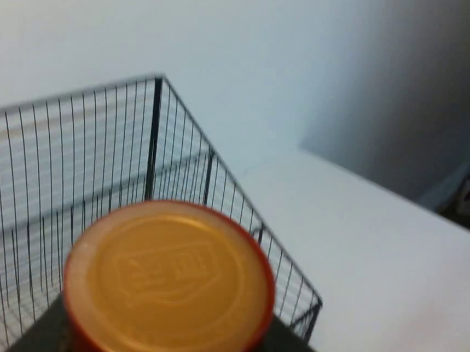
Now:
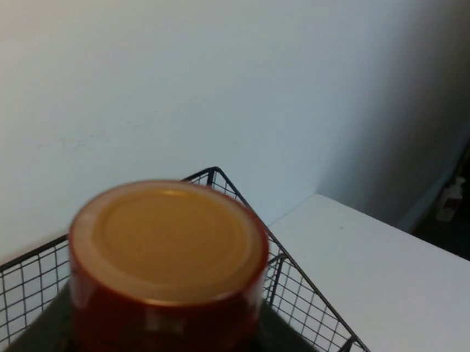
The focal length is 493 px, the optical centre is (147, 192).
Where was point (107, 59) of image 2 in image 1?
[61, 30]
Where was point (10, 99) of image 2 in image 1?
out of view
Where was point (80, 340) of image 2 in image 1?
on the gripper
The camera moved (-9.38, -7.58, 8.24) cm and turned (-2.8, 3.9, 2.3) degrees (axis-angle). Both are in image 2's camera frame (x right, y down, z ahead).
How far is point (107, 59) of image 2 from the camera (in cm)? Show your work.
Same point in image 1: (61, 30)
Lens distortion: small
Corrected for the turn = (61, 30) rotated by (2.8, -3.9, -2.3) degrees = (17, 5)
Disparity in x = 17 - 107 = -90 px
Pixels from centre = 17 - 147 = -130 px
Depth = (focal length * move right - pixels from centre * move ahead) / disparity = (493 * (-9.38) - (-130) * 8.24) / (-90) = (-4624.34 - (-1071.2)) / (-90) = -3553.14 / (-90) = 39.5 cm
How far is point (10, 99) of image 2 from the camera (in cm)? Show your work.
Same point in image 1: out of view, so can't triangulate
Estimated depth ~ 35.5 cm
